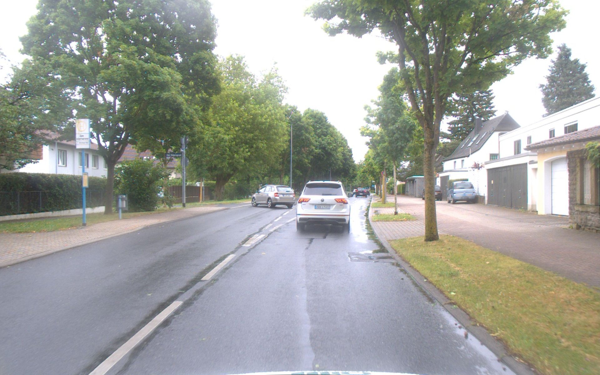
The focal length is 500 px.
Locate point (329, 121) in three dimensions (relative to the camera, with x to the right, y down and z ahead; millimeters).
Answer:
(3637, -8820, 74002)

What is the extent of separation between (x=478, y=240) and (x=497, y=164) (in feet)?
67.9

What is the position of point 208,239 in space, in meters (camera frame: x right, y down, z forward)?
(-2.67, 1.45, 13.92)

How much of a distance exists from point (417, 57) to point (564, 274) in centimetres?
634

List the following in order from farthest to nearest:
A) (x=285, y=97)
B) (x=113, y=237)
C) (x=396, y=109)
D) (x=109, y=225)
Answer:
(x=285, y=97) → (x=396, y=109) → (x=109, y=225) → (x=113, y=237)

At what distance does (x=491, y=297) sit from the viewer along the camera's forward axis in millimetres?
6650

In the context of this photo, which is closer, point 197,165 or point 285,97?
point 197,165

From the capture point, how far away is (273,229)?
17.1 m

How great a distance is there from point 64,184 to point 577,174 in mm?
24080

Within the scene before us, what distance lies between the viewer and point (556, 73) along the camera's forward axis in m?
59.8

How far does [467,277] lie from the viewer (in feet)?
25.9

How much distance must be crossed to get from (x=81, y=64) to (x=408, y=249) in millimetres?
15615

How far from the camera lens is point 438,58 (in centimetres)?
1202

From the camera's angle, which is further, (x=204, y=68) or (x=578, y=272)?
(x=204, y=68)

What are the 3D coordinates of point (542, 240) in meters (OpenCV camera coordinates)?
(5.45, 1.23, 11.57)

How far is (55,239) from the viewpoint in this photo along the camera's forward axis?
12.7 metres

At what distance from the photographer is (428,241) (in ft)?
39.5

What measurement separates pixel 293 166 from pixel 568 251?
2568 inches

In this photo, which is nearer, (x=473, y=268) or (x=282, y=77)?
(x=473, y=268)

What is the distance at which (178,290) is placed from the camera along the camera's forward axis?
713 centimetres

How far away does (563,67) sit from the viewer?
59056mm

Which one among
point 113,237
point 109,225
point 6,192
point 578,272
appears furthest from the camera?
point 6,192

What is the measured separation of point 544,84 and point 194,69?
167 ft
